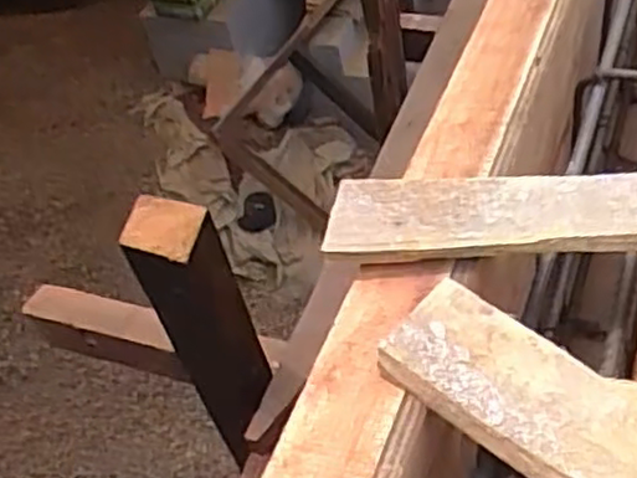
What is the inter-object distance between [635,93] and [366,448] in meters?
0.841

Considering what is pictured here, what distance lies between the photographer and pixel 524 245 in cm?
45.6

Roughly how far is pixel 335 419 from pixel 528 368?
0.330 feet

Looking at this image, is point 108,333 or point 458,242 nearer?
point 458,242

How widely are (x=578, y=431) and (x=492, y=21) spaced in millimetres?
373

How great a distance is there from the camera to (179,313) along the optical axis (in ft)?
2.607

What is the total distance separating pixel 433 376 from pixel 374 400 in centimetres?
3.7

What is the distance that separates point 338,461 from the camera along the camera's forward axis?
39.9 cm

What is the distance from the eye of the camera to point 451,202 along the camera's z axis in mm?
489

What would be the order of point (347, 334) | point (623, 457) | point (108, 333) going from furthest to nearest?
point (108, 333) → point (347, 334) → point (623, 457)

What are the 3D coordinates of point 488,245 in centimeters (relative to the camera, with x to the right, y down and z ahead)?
(9.5, 0.3, 46.1)

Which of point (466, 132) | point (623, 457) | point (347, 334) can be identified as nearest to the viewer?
point (623, 457)

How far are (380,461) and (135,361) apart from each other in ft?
2.231

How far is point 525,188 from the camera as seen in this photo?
481mm

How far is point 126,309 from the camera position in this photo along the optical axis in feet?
3.371

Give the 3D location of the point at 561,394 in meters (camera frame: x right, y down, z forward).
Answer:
(0.118, 0.075, 0.390)

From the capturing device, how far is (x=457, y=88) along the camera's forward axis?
59.5 centimetres

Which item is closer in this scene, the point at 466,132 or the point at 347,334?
the point at 347,334

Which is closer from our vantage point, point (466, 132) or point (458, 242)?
point (458, 242)

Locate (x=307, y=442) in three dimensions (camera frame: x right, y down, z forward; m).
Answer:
(-0.006, 0.101, 0.411)

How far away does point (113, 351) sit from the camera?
1.045 m

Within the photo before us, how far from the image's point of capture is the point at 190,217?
73.1 centimetres

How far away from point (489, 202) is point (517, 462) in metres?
0.163
